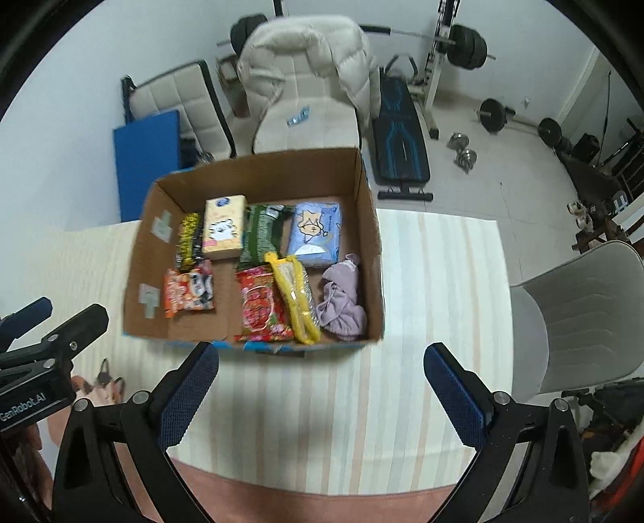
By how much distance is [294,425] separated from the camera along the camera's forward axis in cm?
29.4

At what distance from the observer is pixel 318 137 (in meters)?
0.823

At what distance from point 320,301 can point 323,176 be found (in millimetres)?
180

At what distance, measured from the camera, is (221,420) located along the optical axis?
29.8 cm

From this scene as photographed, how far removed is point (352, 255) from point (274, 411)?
0.241 meters

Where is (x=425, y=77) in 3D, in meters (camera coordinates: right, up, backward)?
(0.741, 1.384, -1.233)

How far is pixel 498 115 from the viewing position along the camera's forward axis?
115.4 cm

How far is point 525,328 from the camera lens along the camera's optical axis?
1.797 ft

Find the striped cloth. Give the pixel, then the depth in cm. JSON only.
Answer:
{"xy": [439, 290], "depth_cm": 33.8}

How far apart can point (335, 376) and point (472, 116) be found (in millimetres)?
2113

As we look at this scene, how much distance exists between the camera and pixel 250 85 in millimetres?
832

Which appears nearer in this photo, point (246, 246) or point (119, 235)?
point (246, 246)

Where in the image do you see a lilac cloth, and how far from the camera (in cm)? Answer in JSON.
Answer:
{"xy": [342, 300], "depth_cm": 29.0}

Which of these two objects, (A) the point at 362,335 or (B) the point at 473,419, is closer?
(B) the point at 473,419

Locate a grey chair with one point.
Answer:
(580,314)

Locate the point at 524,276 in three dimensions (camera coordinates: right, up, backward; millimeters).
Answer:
(1090, -21, -999)

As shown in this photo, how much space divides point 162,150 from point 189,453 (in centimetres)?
87.7

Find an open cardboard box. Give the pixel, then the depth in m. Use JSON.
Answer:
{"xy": [372, 241], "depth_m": 0.266}

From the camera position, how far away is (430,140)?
4.258 feet

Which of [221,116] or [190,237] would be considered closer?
[190,237]

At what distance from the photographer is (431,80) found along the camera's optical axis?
3.705 ft
